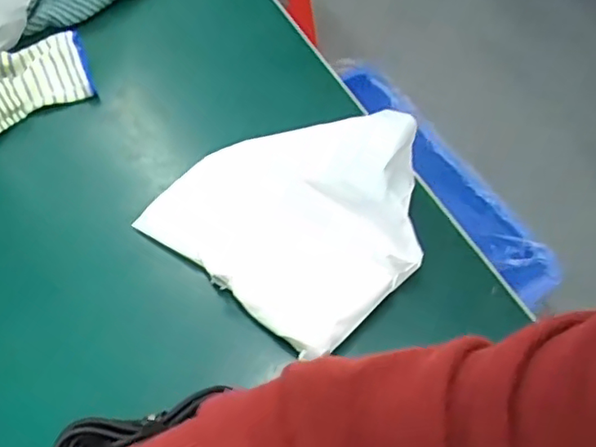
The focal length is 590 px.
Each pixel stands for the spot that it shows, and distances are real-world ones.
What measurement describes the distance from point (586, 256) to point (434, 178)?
64.5cm

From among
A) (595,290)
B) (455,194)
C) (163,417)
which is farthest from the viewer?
(595,290)

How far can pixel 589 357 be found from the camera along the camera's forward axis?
0.701 ft

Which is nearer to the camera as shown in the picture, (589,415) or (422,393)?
(589,415)

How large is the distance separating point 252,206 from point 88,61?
9.65 inches

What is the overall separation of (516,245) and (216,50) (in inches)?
29.18

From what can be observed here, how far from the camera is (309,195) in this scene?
0.414 meters

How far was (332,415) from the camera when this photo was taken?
25.1cm

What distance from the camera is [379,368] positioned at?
270 mm

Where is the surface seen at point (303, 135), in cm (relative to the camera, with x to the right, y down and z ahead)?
(0.4, -6.3, 42.5)

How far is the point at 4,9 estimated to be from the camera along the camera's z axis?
517 mm

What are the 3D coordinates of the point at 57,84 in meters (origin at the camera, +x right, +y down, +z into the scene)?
(-0.211, -0.122, 0.517)

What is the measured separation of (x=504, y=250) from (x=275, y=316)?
81.6 cm

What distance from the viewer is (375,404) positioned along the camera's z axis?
0.821ft

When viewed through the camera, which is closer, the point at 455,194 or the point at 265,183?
the point at 265,183

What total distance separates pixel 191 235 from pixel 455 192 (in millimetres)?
824

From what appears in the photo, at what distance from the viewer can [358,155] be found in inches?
16.12

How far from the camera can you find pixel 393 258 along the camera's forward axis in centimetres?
39.7

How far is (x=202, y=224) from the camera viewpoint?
0.428 metres

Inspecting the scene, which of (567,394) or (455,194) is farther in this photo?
(455,194)

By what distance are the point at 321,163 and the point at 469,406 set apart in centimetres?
21.9

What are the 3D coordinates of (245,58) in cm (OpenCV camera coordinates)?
(-5.1, -16.1, 57.3)

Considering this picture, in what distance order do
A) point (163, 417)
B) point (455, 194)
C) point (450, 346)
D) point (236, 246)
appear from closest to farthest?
point (450, 346) < point (163, 417) < point (236, 246) < point (455, 194)
